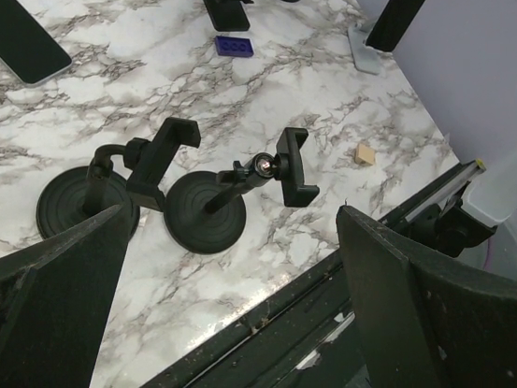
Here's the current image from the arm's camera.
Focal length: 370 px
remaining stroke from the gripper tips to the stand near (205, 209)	18.3 cm.
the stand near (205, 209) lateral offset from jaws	5.0 cm left.
